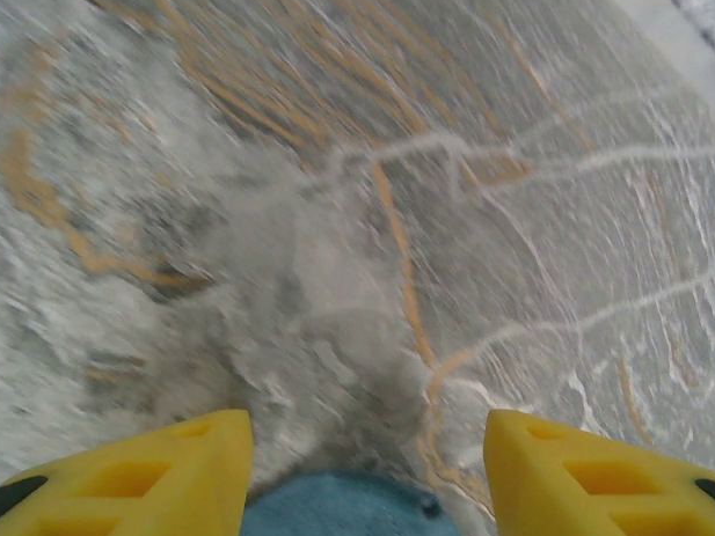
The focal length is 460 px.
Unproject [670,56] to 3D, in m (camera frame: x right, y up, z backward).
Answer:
(0.085, 0.058, -0.121)

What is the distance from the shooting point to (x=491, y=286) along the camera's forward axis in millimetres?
111

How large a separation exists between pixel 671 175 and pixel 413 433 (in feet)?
0.33

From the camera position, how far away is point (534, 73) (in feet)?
0.36

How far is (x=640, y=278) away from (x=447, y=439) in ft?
0.23

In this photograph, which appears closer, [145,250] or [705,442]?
[145,250]

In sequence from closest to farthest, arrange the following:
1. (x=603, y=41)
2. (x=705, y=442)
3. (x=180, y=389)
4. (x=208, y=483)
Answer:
(x=208, y=483) < (x=180, y=389) < (x=603, y=41) < (x=705, y=442)

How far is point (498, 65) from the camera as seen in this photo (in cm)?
10.7

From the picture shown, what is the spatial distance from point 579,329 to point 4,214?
13.1 centimetres

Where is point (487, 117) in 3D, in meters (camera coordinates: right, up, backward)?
(0.031, 0.036, -0.107)

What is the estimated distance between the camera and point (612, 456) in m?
0.07

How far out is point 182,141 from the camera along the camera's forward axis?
0.09m

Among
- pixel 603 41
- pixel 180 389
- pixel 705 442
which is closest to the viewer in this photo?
pixel 180 389

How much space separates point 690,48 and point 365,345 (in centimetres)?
12.1

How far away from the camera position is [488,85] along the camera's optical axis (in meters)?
0.11

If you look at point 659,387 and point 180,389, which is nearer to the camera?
point 180,389

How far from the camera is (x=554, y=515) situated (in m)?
0.06

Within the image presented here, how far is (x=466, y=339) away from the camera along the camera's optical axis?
4.33 inches

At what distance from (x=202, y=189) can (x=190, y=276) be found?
0.69 inches

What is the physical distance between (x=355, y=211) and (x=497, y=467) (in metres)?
0.06

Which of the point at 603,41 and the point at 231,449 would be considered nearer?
the point at 231,449

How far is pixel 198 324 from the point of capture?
0.09 metres

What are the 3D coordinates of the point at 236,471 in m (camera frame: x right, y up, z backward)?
(-0.022, -0.038, -0.085)
